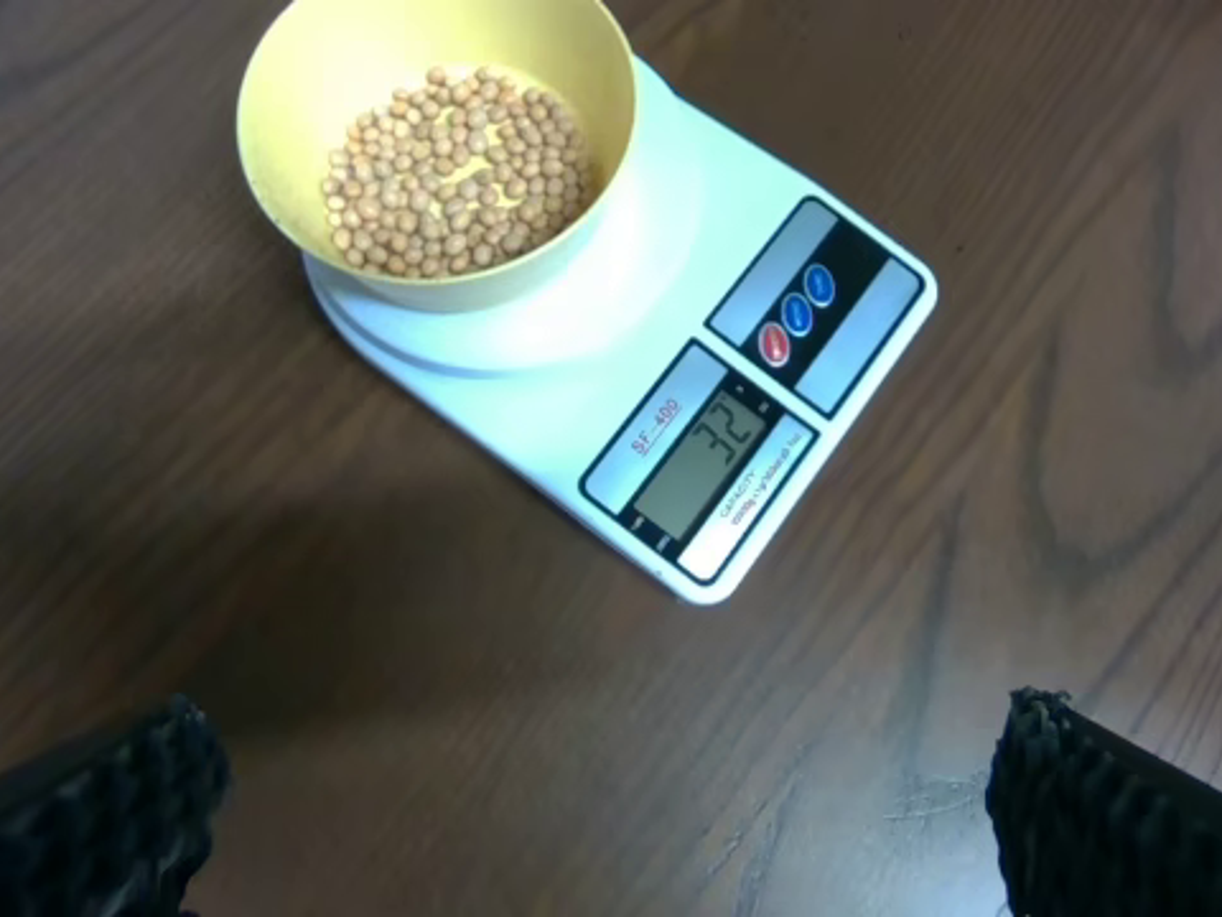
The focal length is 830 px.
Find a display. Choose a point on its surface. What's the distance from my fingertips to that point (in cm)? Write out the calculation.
Where the fingertips would meet: pixel (605, 750), depth ≈ 9.5 cm
Display: pixel (719, 441), depth ≈ 28.0 cm
Forward = object depth - fingertip depth = 28.0 - 9.5 = 18.5 cm
Right of the fingertips ≈ 3.6 cm
Down from the fingertips ≈ -3.9 cm
Total distance = sqrt(forward^2 + right^2 + down^2) = sqrt(18.5^2 + 3.6^2 + (-3.9)^2) = 19.2 cm
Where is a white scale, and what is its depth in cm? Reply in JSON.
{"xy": [668, 403], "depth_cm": 28.1}
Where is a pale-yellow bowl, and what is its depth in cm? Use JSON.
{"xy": [344, 49], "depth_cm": 26.9}
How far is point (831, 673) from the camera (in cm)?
27.4
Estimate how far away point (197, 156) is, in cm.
33.4
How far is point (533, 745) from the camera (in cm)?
26.7
